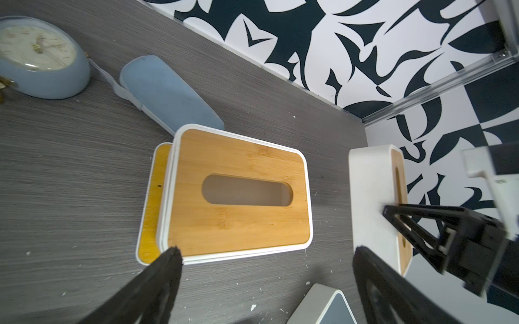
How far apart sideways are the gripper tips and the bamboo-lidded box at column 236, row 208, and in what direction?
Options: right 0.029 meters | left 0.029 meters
left 0.029 meters
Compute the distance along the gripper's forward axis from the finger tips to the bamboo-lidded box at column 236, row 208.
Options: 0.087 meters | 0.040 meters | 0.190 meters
0.087 meters
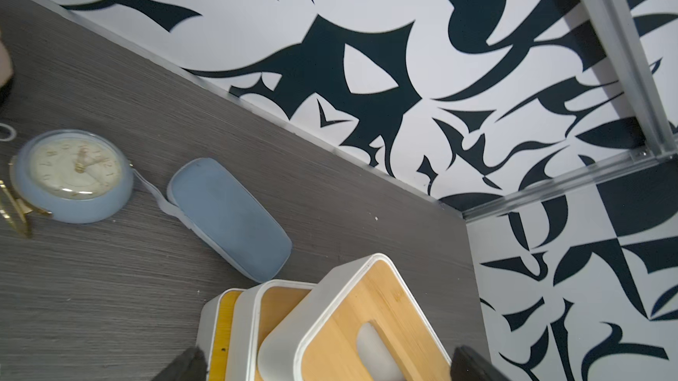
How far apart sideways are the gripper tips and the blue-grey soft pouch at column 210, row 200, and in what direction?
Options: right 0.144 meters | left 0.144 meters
left 0.144 meters
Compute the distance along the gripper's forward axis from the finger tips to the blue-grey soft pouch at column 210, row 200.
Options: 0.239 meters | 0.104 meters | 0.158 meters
0.239 meters
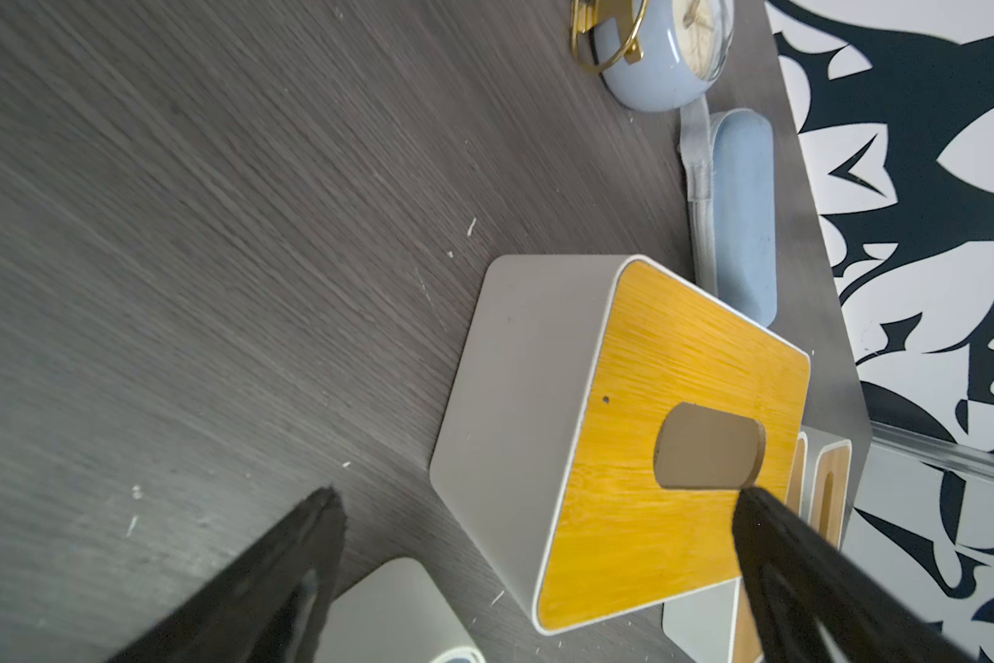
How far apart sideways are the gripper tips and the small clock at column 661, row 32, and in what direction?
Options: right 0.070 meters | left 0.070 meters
right 0.070 meters
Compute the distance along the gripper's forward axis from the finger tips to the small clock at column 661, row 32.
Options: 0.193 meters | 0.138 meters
0.193 meters
